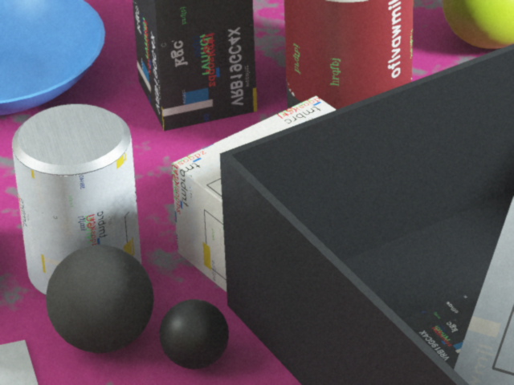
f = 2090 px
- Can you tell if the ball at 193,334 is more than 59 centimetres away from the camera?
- Yes
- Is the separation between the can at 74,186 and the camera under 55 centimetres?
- No
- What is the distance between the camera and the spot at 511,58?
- Maybe 135 centimetres.
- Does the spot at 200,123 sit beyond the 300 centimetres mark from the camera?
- No
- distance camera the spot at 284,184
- 130 centimetres, roughly.
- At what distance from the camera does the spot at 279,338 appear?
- I'd estimate 128 centimetres.
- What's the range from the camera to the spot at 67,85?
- Looks like 149 centimetres.
